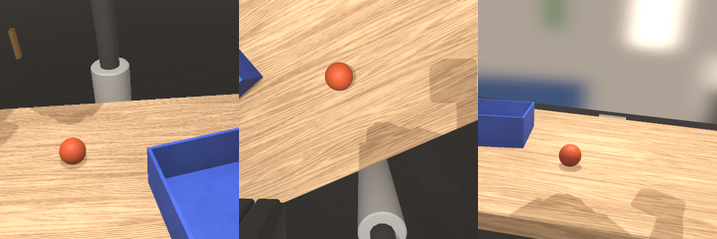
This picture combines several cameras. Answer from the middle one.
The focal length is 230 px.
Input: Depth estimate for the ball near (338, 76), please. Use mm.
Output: Roughly 326 mm.
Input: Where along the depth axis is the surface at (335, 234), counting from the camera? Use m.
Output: Roughly 1.500 m.
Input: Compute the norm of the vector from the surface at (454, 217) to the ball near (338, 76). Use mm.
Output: Roughly 1470 mm.
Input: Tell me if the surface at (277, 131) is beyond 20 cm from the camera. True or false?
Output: True.
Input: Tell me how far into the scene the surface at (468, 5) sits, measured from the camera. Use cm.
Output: Roughly 34.3 cm.
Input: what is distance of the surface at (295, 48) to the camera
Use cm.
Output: Roughly 35.8 cm.
